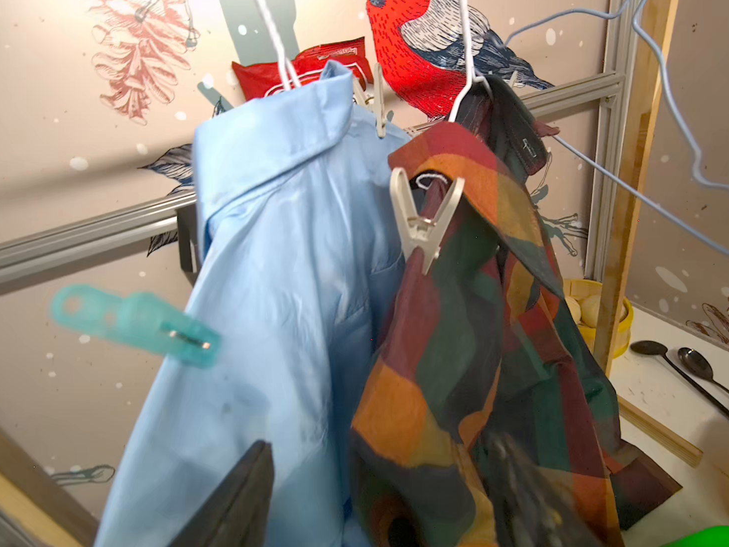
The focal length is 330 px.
How far away from the viewer does the spot at pixel 2,155 sit in mm?
=> 386 millimeters
Estimate how far from the lens the spot at pixel 394,332 is. Measure in mm.
=> 135 millimeters
Which is closer to the camera if you compare the spot at pixel 259,524 and the spot at pixel 645,445?
=> The spot at pixel 259,524
the camera and the spot at pixel 344,168 less than 100 millimeters apart? (yes/no)
=> No
Which is further off, the spot at pixel 44,27 or the spot at pixel 546,205?
=> The spot at pixel 546,205
